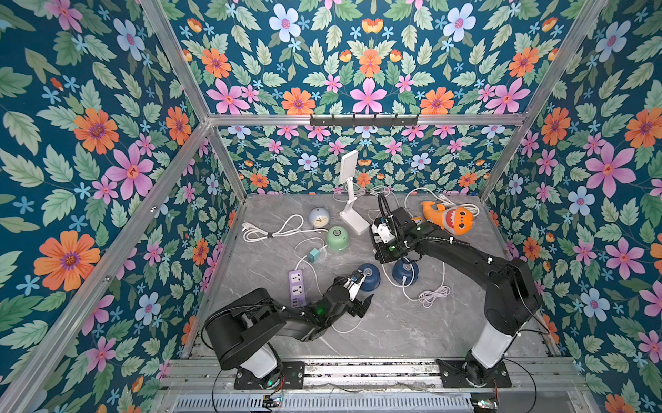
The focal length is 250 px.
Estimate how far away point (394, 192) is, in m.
1.23
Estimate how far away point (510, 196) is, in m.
1.07
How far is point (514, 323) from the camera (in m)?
0.47
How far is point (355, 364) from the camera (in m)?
0.78
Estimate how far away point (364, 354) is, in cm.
79.4
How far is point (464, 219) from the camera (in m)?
1.02
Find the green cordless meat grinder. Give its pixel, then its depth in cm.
(337, 237), 94.4 cm
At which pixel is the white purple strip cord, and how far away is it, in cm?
(293, 224), 111.6 cm
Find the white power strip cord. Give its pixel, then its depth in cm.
(444, 199), 117.9 cm
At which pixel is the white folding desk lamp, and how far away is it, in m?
(348, 162), 0.867 m
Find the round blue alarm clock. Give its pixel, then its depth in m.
(319, 217), 1.041 m
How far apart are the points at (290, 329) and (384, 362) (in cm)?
38.3
